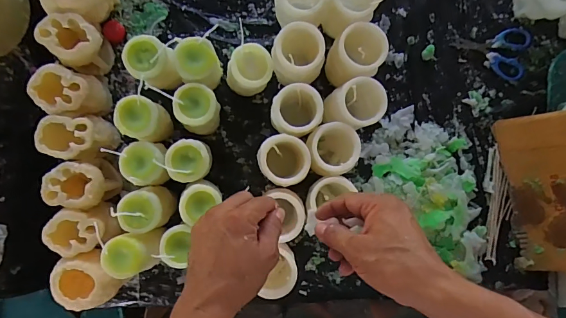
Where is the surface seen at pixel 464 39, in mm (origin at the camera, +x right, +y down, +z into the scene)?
(278, -182, 578)

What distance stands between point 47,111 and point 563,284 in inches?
29.48

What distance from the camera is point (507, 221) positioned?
55.9 cm

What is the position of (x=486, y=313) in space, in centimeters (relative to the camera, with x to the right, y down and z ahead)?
(16.1, 12.2, 30.0)

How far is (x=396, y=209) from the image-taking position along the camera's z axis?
35.1 cm

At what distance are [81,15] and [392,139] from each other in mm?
462

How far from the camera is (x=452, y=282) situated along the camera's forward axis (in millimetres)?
313

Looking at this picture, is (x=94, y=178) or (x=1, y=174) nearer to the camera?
(x=94, y=178)

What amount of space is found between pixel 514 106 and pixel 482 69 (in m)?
0.073

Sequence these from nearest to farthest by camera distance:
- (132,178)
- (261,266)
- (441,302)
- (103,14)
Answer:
(441,302) < (261,266) < (132,178) < (103,14)

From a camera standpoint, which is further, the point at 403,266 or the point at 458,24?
the point at 458,24

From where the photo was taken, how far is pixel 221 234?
35.4 centimetres

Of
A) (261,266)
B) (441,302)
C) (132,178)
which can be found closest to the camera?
(441,302)

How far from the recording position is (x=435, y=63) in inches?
22.58

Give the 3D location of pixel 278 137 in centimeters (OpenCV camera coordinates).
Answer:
(-0.6, -2.7, 46.3)

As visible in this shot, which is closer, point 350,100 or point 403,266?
point 403,266

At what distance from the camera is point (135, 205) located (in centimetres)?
44.9

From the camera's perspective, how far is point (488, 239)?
55.4cm

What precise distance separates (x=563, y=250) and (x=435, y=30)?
363 mm

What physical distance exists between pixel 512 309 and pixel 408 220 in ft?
0.336

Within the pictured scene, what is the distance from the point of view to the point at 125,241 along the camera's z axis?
0.451 meters

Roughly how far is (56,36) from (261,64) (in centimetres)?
26.9

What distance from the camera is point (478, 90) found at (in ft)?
1.896
